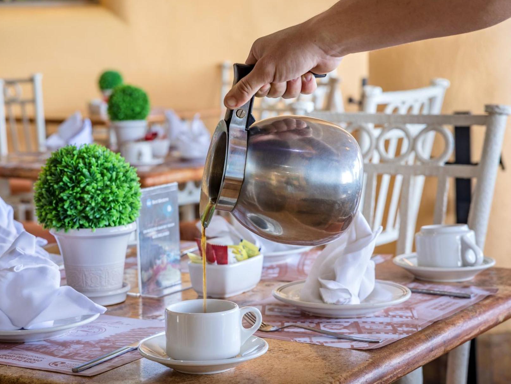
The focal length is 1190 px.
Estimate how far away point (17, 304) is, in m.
1.403
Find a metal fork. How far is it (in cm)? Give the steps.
Pixel: (308, 328)
Opposite edges: (244, 317), (380, 341)
Span in pixels = √((380 - 244)² + (341 - 317)²) = 138 px
Real span ≈ 16.7 cm
Distance = focal length × real span / span in pixels = 1190 × 16.7 / 138 = 144.0 cm
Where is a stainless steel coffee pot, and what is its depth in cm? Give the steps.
Pixel: (282, 175)
Opposite edges: (208, 148), (358, 202)
Span in pixels = √((358 - 208)² + (202 - 148)²) = 159 px
Real span ≈ 17.7 cm
Distance = focal length × real span / span in pixels = 1190 × 17.7 / 159 = 132.5 cm
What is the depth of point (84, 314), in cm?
143.3
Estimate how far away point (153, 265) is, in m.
1.624
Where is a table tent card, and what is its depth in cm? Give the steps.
Pixel: (159, 242)
Opposite edges: (157, 297), (160, 185)
Span in pixels = √((160 - 157)² + (297 - 185)²) = 112 px
Real span ≈ 15.4 cm
Distance = focal length × real span / span in pixels = 1190 × 15.4 / 112 = 163.6 cm
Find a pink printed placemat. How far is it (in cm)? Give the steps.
Pixel: (361, 326)
Opposite edges: (232, 299), (495, 290)
Span in pixels = √((495 - 232)² + (299 - 290)²) = 263 px
Real span ≈ 32.6 cm
Distance = focal length × real span / span in pixels = 1190 × 32.6 / 263 = 147.5 cm
